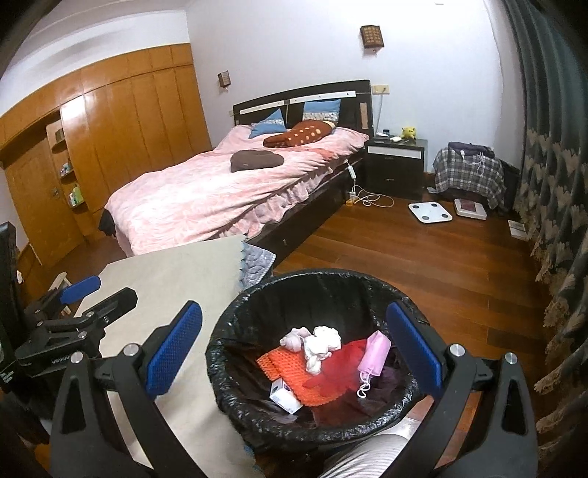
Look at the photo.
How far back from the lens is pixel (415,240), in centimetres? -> Pixel (415,240) sits about 125.2 centimetres away.
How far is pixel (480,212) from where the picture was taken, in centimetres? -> That's 129.2 centimetres.
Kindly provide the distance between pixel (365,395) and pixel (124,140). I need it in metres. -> roughly 3.595 metres
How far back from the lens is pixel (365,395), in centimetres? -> 27.8 centimetres, roughly.
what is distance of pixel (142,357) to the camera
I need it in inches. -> 2.6 inches from the camera.
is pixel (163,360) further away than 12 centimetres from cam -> Nope
